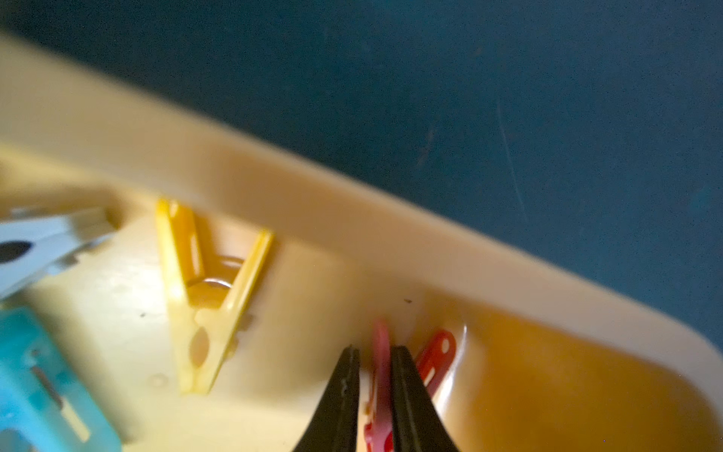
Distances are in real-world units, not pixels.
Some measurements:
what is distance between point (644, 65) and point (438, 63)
8.8 cm

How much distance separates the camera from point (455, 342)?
10.2 cm

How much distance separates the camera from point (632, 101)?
10.2 cm

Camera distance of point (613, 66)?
9.8 cm

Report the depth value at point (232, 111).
7.7 cm

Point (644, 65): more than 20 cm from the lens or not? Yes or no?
no

